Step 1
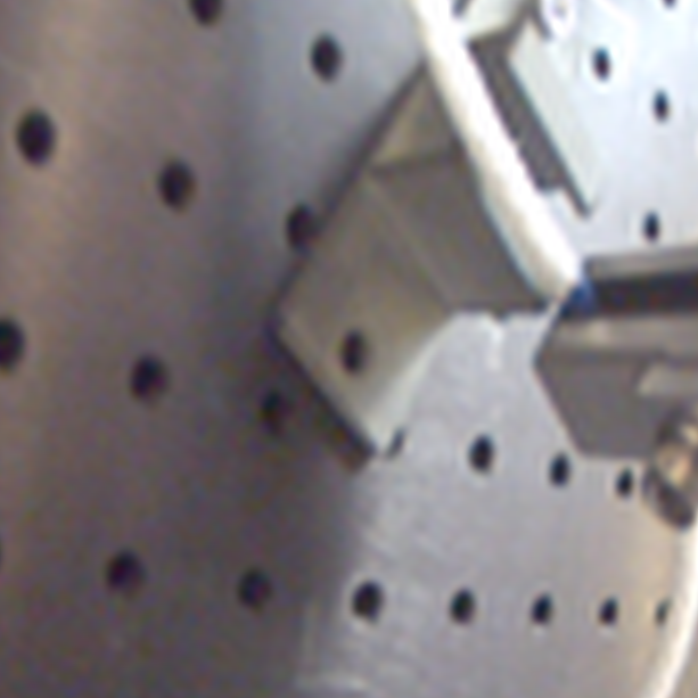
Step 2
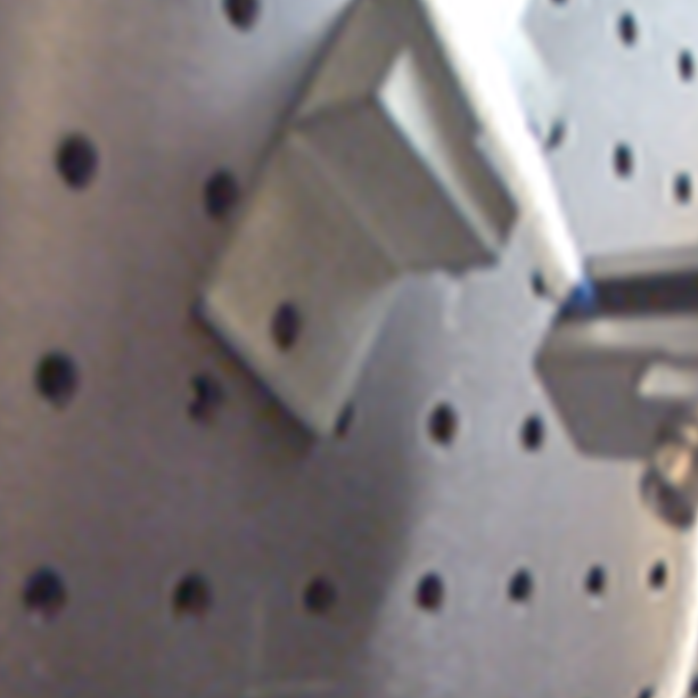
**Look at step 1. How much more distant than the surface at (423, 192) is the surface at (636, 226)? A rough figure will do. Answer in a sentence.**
The extra depth of the surface at (636, 226) over the surface at (423, 192) is 2 in.

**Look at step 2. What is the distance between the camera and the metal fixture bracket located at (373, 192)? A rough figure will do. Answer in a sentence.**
Judging by eye, the metal fixture bracket located at (373, 192) is 6 in from the camera.

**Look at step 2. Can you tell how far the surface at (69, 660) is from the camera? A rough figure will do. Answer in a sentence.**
The z-distance from the camera to the surface at (69, 660) is 5 in.

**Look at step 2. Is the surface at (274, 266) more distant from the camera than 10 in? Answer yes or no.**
No.

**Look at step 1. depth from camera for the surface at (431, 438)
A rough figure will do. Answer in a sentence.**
The surface at (431, 438) has a depth from the camera of 7 in.

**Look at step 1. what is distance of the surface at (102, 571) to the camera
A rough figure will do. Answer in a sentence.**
In camera coordinates, the surface at (102, 571) has a depth of 5 in.

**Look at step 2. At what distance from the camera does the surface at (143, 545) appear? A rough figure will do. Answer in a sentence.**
The range from the camera to the surface at (143, 545) is 5 in.

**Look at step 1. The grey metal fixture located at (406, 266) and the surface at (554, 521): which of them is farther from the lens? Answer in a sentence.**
Between the grey metal fixture located at (406, 266) and the surface at (554, 521), the one lying at greater depth is the surface at (554, 521).

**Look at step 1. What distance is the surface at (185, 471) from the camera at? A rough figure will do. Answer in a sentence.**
Seen from the camera, the surface at (185, 471) lies at a depth of 6 in.

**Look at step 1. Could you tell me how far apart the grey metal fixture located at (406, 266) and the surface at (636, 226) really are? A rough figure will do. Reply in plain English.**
Straight-line distance, the grey metal fixture located at (406, 266) to the surface at (636, 226): 3 in.

